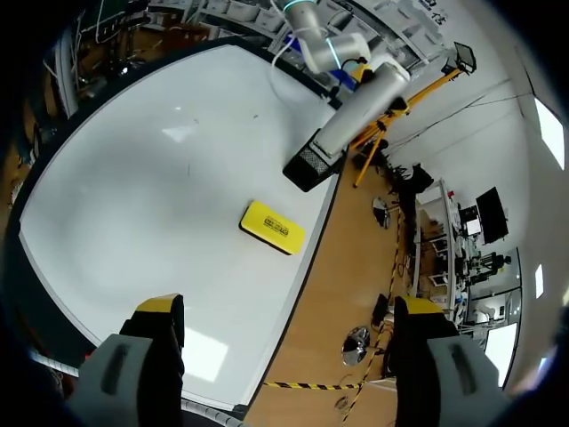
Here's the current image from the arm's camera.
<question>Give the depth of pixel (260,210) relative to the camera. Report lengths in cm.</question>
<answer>30.6 centimeters.</answer>
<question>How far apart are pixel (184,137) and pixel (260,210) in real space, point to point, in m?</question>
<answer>0.208 meters.</answer>
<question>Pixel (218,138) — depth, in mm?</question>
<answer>329 millimeters.</answer>
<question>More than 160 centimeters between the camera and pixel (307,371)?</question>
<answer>Nope.</answer>
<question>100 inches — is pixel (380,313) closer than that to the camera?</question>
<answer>Yep.</answer>
